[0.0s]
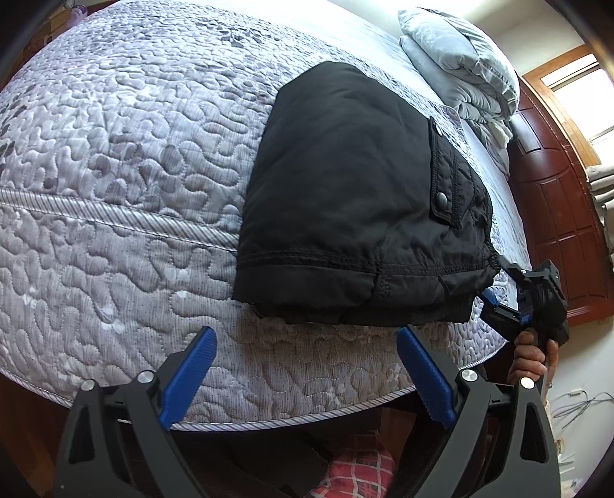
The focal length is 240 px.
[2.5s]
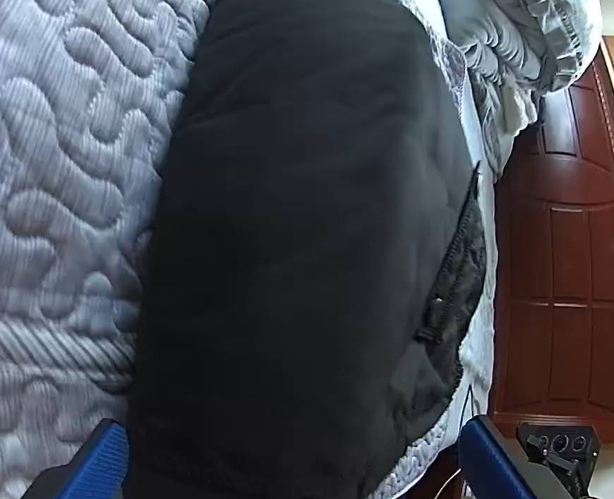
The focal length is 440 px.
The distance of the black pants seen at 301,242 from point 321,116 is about 5 cm.
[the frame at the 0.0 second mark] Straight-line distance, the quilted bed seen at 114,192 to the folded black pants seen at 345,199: 18 cm.
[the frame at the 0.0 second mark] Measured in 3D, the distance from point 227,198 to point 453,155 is 24 cm.
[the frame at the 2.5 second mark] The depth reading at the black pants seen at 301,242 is 14 cm.
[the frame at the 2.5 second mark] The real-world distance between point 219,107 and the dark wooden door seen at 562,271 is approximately 156 cm.
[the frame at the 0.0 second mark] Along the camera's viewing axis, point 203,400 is 14 cm out.
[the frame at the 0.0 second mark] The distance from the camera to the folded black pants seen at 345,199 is 13 cm.
